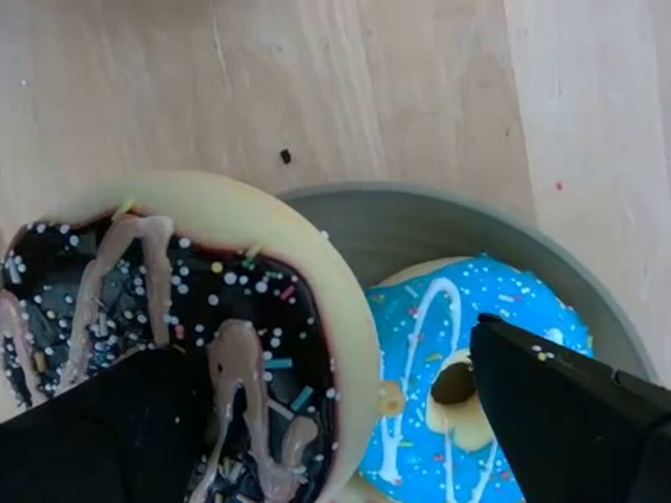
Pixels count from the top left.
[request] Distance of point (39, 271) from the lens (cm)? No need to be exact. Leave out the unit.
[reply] 8
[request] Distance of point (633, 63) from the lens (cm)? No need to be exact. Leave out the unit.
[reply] 15
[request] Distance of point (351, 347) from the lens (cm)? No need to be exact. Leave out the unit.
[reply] 7
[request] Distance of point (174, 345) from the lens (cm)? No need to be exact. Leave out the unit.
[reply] 7
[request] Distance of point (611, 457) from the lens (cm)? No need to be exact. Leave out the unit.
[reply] 6
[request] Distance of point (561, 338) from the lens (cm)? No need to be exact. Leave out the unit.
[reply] 13
